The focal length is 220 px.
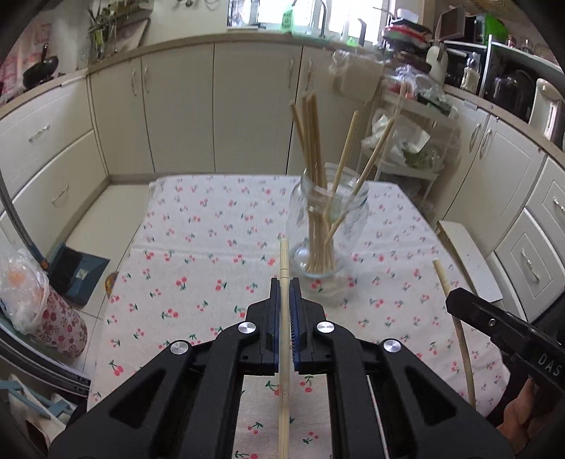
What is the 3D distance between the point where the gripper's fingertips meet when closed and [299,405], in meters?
0.126

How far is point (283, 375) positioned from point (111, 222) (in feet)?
3.791

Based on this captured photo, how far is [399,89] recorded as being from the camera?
1.958ft

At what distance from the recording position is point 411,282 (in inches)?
10.38

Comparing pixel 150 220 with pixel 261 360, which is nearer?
pixel 261 360

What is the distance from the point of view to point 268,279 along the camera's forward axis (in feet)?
0.832

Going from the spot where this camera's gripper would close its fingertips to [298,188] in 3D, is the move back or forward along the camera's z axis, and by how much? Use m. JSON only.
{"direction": "forward", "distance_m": 0.085}

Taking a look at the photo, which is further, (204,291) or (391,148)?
(391,148)

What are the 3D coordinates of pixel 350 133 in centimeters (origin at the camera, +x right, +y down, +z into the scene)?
(7.5, -10.3, 21.0)

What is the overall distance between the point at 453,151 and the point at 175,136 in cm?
135.4

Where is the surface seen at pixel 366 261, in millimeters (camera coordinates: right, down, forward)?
(121, 44, 289)

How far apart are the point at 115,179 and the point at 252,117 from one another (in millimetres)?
964

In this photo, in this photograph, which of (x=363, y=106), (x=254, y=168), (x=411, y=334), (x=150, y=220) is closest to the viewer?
(x=411, y=334)

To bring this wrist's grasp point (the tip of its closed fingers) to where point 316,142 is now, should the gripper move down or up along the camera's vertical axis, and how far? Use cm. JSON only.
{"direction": "up", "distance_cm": 11.5}

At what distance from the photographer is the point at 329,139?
96.1 centimetres

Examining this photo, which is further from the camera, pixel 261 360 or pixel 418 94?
pixel 418 94

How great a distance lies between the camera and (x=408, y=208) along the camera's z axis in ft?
1.283

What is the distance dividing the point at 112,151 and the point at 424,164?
63.75 inches

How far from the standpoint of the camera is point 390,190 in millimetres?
432

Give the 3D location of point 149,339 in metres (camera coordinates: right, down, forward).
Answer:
(-0.135, 0.113, 0.174)

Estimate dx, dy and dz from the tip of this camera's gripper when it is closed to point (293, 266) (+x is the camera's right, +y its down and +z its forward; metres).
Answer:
(0.016, 0.010, 0.140)

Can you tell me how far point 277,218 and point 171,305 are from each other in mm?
201

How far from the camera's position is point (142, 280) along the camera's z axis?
22.3 centimetres

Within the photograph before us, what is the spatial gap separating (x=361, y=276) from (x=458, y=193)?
0.892m

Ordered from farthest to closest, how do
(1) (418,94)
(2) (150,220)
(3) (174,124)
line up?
(3) (174,124) → (1) (418,94) → (2) (150,220)

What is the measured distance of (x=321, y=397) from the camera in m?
0.156

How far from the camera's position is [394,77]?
596 mm
